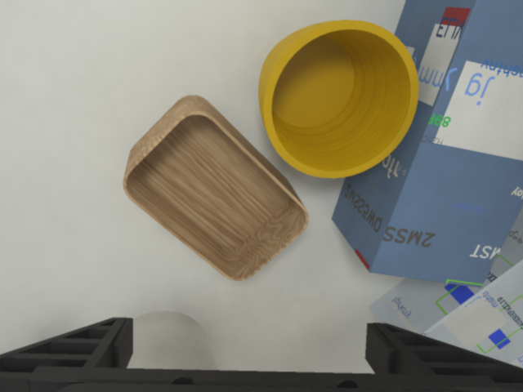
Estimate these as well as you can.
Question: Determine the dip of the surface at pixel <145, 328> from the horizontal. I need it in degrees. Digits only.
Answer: 83

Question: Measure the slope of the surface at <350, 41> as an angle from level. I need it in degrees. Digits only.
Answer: 80

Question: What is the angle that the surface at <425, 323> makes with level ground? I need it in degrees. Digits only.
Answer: 90

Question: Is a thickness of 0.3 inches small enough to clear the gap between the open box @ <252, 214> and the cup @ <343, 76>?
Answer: Yes.

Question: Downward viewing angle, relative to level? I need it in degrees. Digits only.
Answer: 64

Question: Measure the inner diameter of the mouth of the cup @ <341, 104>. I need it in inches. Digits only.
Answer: 3.1

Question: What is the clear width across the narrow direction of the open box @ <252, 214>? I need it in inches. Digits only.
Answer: 2.8

